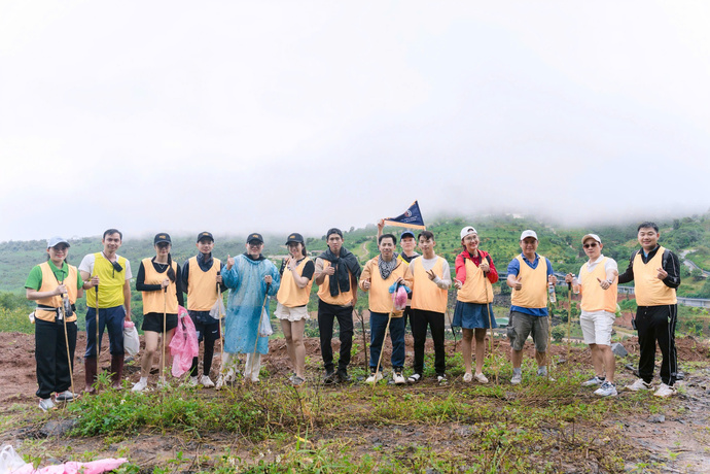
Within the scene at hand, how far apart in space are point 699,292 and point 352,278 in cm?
2875

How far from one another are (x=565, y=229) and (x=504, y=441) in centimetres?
5461

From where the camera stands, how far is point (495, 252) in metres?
37.4

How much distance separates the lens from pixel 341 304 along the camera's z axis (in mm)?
6090

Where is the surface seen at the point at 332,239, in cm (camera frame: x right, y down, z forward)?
(-31, 4, 608)

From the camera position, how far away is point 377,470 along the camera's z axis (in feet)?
10.3

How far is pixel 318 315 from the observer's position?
6.29 meters

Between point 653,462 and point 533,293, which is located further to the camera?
point 533,293

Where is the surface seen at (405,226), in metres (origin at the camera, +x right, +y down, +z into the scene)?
(0.81, -0.17, 6.95)

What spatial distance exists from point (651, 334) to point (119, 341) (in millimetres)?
6926

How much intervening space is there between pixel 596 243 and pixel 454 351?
3.55 m

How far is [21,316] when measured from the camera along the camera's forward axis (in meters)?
15.4

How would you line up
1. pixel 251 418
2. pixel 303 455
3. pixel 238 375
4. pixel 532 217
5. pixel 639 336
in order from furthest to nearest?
pixel 532 217, pixel 639 336, pixel 238 375, pixel 251 418, pixel 303 455

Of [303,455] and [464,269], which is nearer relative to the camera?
[303,455]

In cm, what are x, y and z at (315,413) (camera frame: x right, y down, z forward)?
(-38, 168, 418)

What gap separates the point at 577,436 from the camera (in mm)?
3822

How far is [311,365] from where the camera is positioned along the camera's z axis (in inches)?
297

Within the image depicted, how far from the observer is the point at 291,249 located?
243 inches

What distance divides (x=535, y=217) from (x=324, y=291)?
65820 mm

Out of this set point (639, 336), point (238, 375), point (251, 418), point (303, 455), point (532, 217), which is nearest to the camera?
point (303, 455)

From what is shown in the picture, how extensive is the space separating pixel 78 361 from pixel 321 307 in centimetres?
580

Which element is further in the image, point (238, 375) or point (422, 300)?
point (422, 300)

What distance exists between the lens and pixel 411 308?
6.34m
